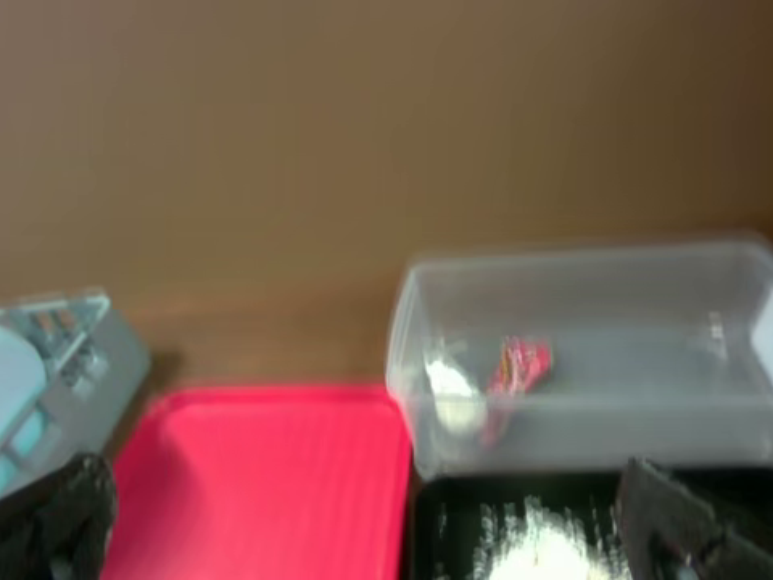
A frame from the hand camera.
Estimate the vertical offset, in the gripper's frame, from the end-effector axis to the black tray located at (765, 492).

down: 21.3 cm

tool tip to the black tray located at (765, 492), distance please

around 40.9 cm

